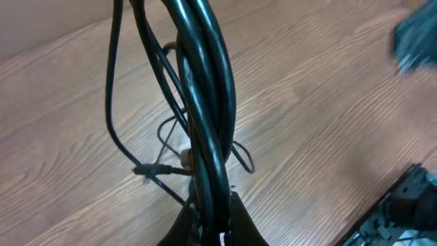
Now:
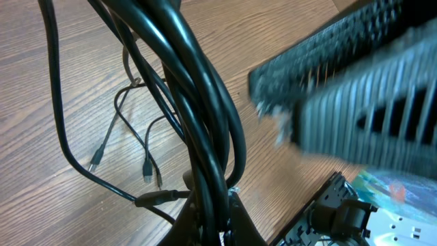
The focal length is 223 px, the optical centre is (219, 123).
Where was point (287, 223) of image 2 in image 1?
[361, 216]
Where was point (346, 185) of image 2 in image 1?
[429, 178]
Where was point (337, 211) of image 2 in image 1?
[418, 201]
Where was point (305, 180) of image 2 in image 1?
[377, 172]
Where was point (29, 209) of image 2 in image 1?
[132, 192]
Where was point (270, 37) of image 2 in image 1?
[321, 34]
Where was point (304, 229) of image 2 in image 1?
[381, 223]
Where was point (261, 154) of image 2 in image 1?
[324, 146]
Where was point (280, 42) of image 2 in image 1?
[333, 38]
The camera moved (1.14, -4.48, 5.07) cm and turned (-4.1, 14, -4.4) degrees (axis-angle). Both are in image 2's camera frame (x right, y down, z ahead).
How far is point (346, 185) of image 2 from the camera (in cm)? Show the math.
In image 1: (429, 178)
Lens distortion: small
Corrected for the turn = (429, 178) rotated by (4.1, -14, 4.4) degrees = (339, 165)
Disparity in y = 165 - 185 = -20 px
Pixels from centre = 165 - 123 = 42 px
Depth = (focal length × move down - pixels from centre × move ahead) / disparity = (223 × (-4.48) - 42 × 5.07) / (-20) = (-999.04 - 212.94) / (-20) = -1211.98 / (-20) = 60.6 cm
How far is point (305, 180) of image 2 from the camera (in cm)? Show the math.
In image 1: (377, 172)
Lens distortion: small
Corrected for the turn = (377, 172) rotated by (4.1, -14, 4.4) degrees = (302, 159)
Disparity in y = 159 - 180 = -21 px
Pixels from centre = 159 - 123 = 36 px
Depth = (focal length × move down - pixels from centre × move ahead) / disparity = (223 × (-4.48) - 36 × 5.07) / (-21) = (-999.04 - 182.52) / (-21) = -1181.56 / (-21) = 56.3 cm
